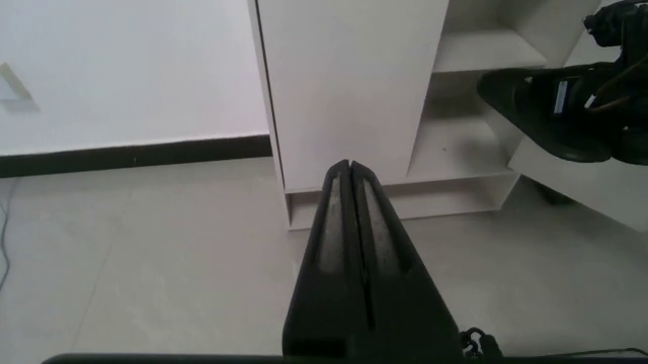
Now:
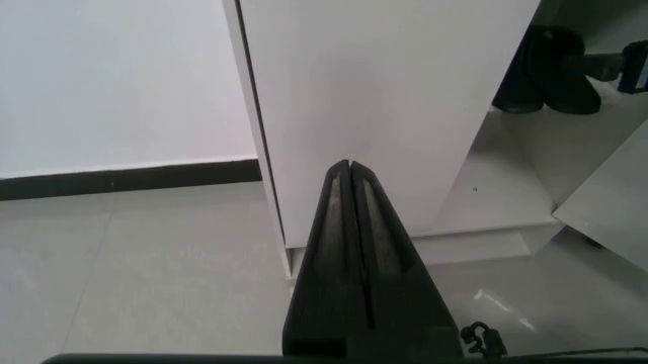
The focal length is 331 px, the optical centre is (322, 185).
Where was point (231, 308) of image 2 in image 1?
[240, 255]
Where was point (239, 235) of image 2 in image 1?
[246, 198]
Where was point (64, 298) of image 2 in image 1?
[97, 251]
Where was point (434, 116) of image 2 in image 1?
[396, 68]
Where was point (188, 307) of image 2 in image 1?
[204, 255]
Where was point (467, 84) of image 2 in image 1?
[416, 41]
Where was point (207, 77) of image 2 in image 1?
[221, 61]
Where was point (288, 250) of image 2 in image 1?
[287, 196]
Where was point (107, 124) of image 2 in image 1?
[136, 104]
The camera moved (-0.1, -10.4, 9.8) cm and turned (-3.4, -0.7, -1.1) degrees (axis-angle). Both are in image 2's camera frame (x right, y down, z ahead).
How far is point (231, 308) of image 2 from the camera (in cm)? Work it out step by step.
In image 1: (240, 255)
Lens distortion: small
Without the rotation = (240, 255) rotated by (3.4, 0.7, 1.1) degrees = (244, 233)
Parallax in y = 233 - 308 = -75 px
Pixels from centre = 233 - 185 = 48 px
Depth = (focal length * move down - pixels from centre * move ahead) / parallax = (331 * (-10.4) - 48 * 9.8) / (-75) = (-3442.4 - 470.4) / (-75) = -3912.8 / (-75) = 52.2 cm
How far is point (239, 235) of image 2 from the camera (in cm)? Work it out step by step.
In image 1: (246, 198)
Lens distortion: small
Without the rotation = (246, 198) rotated by (3.4, 0.7, 1.1) degrees = (250, 177)
Parallax in y = 177 - 235 = -58 px
Pixels from centre = 177 - 185 = -8 px
Depth = (focal length * move down - pixels from centre * move ahead) / parallax = (331 * (-10.4) - (-8) * 9.8) / (-58) = (-3442.4 - (-78.4)) / (-58) = -3364 / (-58) = 58.0 cm
